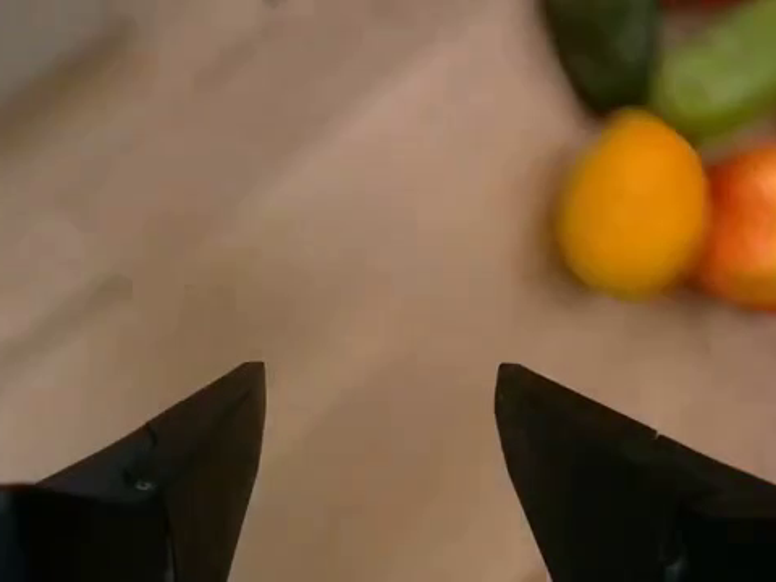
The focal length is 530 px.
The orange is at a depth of 9.2 inches.
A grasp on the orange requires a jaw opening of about 3.0 inches.
